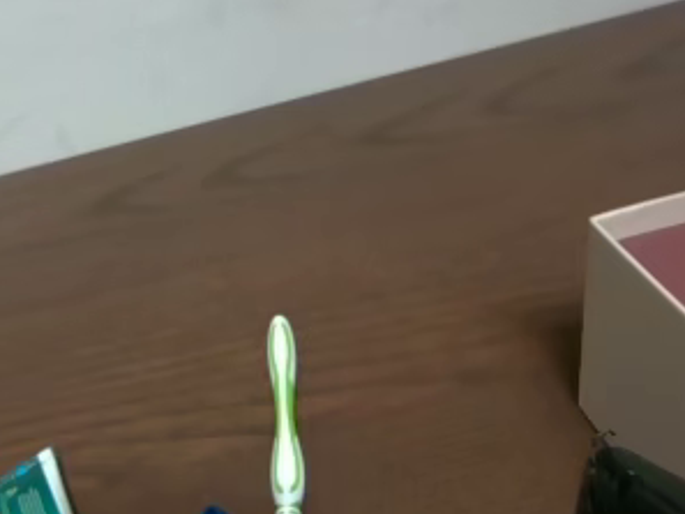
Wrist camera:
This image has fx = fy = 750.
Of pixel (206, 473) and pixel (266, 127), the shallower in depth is pixel (206, 473).
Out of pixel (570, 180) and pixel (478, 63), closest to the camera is pixel (570, 180).
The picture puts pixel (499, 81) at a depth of 60 cm.
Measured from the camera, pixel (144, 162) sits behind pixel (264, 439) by 24 cm.
